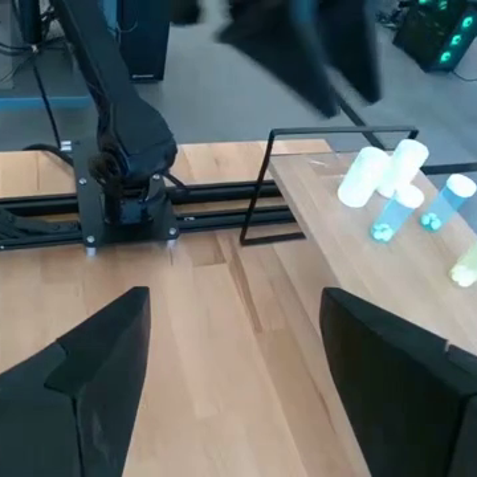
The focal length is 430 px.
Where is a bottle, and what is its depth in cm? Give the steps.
Pixel: (370, 166)
Endpoints: (347, 204), (379, 149)
Apparent size = sqrt((379 - 347)^2 + (204 - 149)^2) = 64 px
Physical size ≈ 6.5 cm
Distance from the camera = focal length * physical size / apparent size = 430 * 6.5 / 64 = 43.7 cm
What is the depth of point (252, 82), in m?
2.61
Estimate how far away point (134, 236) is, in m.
0.55
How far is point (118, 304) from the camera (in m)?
0.09
